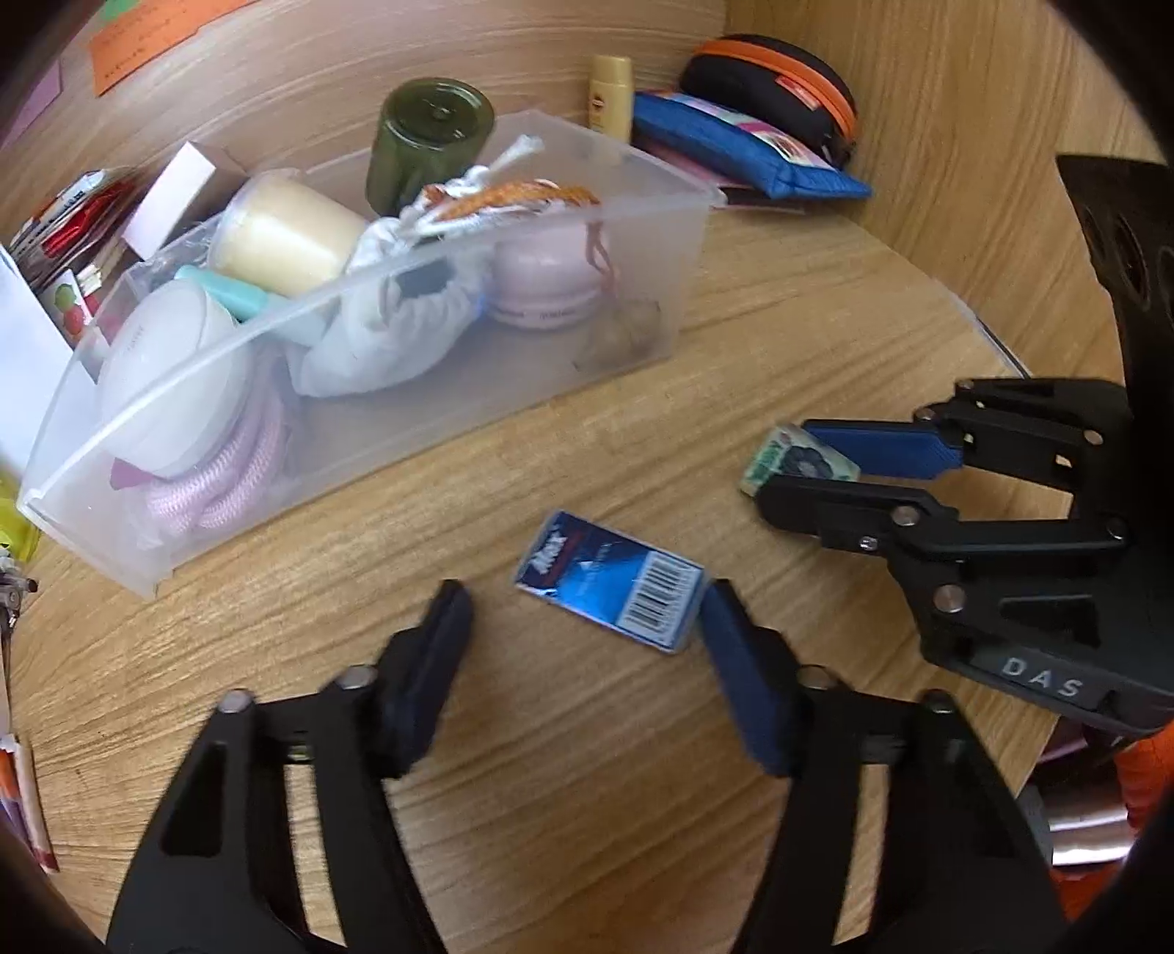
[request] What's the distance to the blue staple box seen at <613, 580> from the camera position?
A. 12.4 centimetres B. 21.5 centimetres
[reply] A
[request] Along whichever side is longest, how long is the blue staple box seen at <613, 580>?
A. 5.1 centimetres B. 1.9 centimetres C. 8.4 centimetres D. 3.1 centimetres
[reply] A
